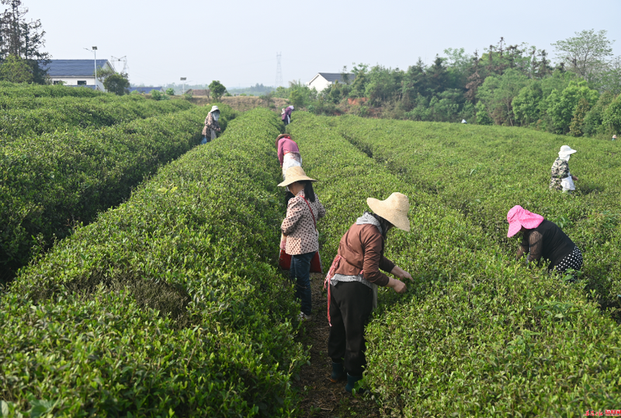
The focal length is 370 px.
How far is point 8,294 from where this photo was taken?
3049 millimetres

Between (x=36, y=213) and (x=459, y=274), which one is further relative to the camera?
(x=36, y=213)

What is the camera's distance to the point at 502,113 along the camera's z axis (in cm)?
4116

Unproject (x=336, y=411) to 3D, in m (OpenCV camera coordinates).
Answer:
(0.28, 2.15, 3.88)

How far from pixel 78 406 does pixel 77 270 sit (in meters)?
1.92

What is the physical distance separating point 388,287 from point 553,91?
38.2 meters

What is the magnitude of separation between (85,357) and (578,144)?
22785mm

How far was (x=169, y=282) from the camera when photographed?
3.45 m

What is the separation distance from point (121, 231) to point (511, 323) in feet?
13.9

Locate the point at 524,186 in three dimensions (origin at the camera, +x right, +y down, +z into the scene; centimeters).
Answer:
(523, -56, 893)

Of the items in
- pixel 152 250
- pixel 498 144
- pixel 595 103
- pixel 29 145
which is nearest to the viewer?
pixel 152 250

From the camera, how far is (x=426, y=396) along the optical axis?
312 centimetres

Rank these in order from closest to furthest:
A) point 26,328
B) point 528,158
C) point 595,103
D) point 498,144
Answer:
point 26,328
point 528,158
point 498,144
point 595,103

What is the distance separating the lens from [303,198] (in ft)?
16.6

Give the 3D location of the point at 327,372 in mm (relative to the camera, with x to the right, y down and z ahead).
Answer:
(216, 2020, 4516)

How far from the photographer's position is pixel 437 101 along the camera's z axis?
1881 inches

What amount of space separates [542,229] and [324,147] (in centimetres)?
897

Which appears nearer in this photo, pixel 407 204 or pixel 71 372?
pixel 71 372

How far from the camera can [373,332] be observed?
148 inches

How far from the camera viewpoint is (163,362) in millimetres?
2381

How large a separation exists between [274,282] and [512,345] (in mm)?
2625

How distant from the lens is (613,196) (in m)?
9.41

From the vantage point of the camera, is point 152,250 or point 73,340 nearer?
point 73,340
